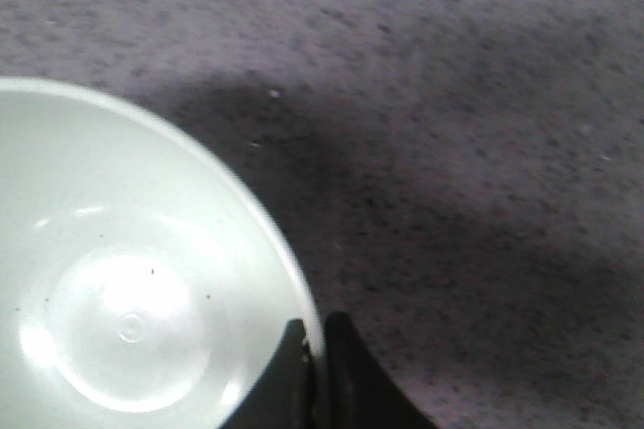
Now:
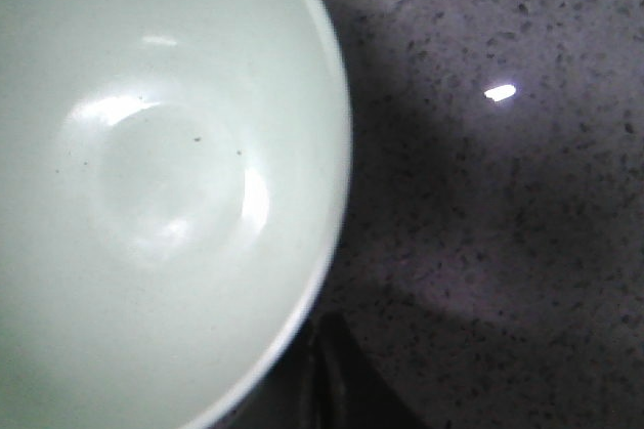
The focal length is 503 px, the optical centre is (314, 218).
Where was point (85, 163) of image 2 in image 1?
out of view
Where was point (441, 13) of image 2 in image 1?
out of view
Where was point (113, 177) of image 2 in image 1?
out of view
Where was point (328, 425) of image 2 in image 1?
on the gripper
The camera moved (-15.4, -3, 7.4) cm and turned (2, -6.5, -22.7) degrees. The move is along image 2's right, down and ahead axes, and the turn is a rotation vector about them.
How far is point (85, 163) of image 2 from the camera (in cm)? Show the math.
Same point in image 1: out of view, so can't triangulate
Depth: about 15.9 cm
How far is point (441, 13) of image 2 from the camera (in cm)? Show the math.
Same point in image 1: out of view, so can't triangulate
Depth: about 14.9 cm
